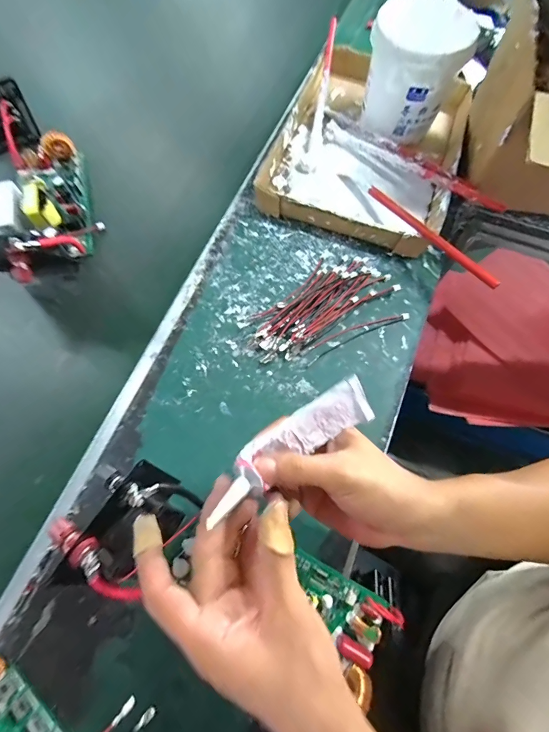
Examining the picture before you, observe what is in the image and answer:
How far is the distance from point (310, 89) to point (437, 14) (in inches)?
7.04

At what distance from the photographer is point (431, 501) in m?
0.249

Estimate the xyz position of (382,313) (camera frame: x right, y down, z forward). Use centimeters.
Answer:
(12.9, -6.2, 43.8)

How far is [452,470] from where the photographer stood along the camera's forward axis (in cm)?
95.2

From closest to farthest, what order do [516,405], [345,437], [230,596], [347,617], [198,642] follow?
[198,642] < [230,596] < [345,437] < [347,617] < [516,405]

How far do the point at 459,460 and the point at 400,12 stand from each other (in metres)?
0.875

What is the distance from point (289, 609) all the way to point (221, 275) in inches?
14.19

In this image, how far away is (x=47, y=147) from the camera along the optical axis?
1.691ft

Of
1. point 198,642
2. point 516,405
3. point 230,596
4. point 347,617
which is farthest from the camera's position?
point 516,405

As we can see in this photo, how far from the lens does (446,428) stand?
87.4 cm

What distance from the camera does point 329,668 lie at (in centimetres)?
19.7

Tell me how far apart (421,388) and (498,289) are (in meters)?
0.305

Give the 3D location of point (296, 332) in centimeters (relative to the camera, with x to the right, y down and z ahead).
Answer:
(2.4, -3.8, 41.7)

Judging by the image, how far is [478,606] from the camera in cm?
37.6

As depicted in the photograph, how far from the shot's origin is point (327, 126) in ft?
1.747

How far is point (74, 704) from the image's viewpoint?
314 mm

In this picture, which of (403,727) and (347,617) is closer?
(347,617)

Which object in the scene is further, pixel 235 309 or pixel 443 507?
pixel 235 309

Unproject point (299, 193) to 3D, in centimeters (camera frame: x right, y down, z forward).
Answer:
(3.5, -23.7, 50.4)

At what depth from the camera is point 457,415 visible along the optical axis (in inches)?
32.84

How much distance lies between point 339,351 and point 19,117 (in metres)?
0.564

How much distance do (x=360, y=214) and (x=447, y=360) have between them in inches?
23.00
